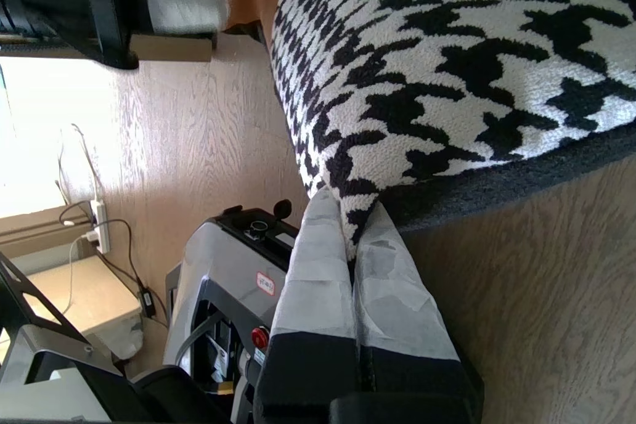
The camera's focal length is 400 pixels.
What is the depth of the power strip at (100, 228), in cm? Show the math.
True size ≈ 21.8 cm
Edge pixels: (97, 200), (104, 254)
Size in the image = √((104 − 97)² + (254 − 200)²) = 54 px
Distance = focal length × true size ÷ size in the image = 400 × 21.8 ÷ 54 = 161.5 cm
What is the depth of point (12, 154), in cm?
220.8
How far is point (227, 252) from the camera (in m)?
0.53
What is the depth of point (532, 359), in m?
0.55
